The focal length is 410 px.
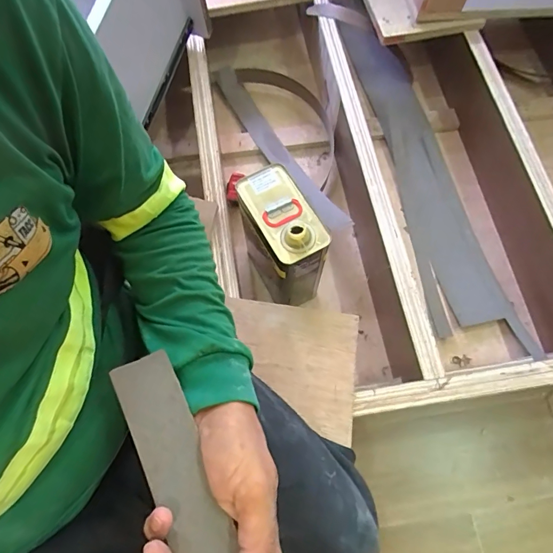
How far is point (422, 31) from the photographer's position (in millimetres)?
866

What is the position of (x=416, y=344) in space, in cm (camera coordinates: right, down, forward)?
(22.4, 10.9, 65.1)

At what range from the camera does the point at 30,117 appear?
0.232m

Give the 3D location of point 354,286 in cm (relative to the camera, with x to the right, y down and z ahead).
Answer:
(16.0, 2.0, 83.4)

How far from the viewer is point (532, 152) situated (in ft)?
2.401

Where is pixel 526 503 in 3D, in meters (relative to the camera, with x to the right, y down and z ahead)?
(0.530, 0.482, 0.864)

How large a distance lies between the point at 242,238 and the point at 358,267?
252mm

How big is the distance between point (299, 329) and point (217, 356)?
0.300 m

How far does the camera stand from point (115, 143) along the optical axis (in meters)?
0.312

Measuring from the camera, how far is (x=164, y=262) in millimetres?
392

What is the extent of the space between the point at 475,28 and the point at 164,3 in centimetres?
63.1

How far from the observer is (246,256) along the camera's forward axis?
2.811 feet

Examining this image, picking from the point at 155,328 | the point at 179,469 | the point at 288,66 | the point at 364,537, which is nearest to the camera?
the point at 179,469

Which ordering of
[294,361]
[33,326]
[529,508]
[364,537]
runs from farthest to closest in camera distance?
[529,508] → [294,361] → [364,537] → [33,326]

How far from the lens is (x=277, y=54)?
1076 millimetres

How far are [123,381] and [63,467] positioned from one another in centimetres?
12.9

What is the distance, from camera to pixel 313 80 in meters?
1.068

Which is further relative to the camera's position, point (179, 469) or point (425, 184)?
point (425, 184)

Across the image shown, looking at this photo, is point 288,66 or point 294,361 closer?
point 294,361

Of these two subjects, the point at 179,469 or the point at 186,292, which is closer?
the point at 179,469

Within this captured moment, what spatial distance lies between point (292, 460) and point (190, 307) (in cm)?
23.2

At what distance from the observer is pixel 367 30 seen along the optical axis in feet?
3.110

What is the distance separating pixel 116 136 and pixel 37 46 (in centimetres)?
9.6
